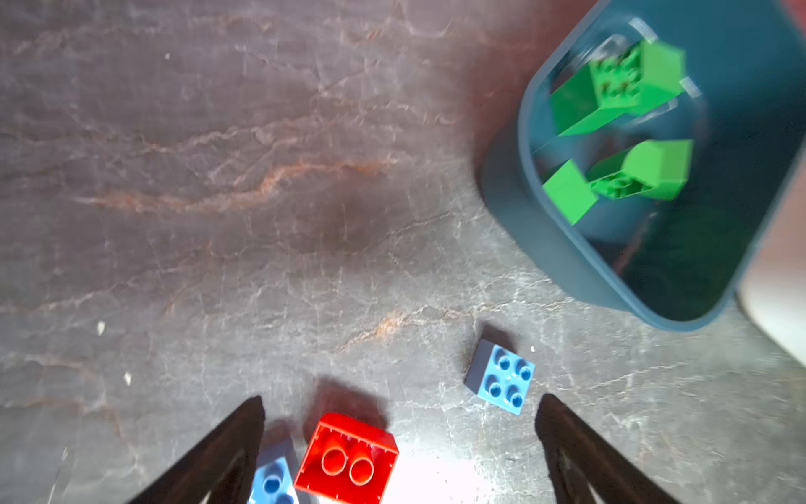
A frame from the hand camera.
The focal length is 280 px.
Reading the picture as a north-up map, is the blue brick near (499, 373) further south than the green lego near (647, 170)?
(A) no
(B) yes
Answer: B
If someone pokes the right side of the red lego near (351, 455) from the camera's perspective, does it slide closer or farther with respect to the green lego near (647, 170)?
(A) closer
(B) farther
Answer: B
If the arm must approach the blue brick near (499, 373) from the side without crossing over the green lego near (647, 170) in the image, should it come from the left or right?
(A) right
(B) left
Answer: B
If a robot used the red lego near (351, 455)'s position as its estimate of where the blue brick near (499, 373) is, which way would that estimate be off in the image, left or right?
(A) left
(B) right
Answer: A
Which is nearer to bumping into the bottom border of the picture: the blue brick near (499, 373) or the red lego near (351, 455)?
(A) the blue brick
(B) the red lego
Answer: B
